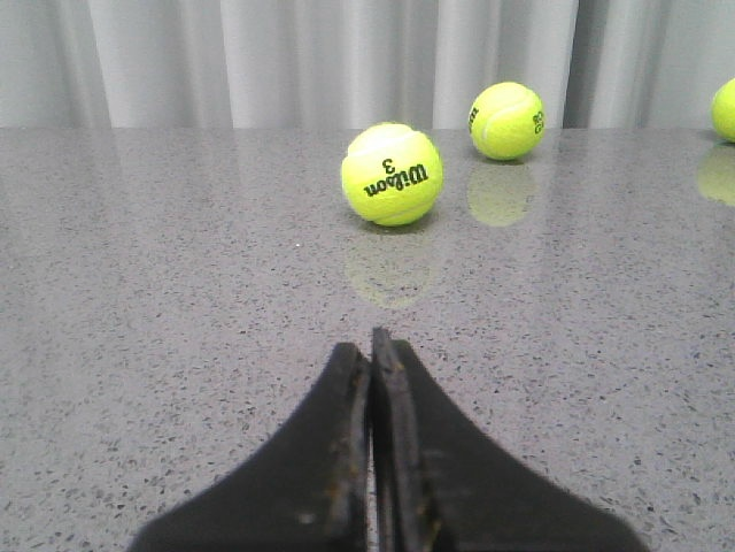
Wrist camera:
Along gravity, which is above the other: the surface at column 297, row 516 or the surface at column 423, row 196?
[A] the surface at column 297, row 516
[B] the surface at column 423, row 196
A
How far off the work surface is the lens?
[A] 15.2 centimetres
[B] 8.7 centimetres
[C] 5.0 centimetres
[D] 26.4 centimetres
A
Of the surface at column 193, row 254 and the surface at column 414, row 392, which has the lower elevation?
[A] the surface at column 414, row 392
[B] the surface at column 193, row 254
B
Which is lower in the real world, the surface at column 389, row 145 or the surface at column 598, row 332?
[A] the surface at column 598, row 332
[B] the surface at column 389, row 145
A
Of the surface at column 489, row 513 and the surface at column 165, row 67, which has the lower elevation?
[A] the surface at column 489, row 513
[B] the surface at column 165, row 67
B
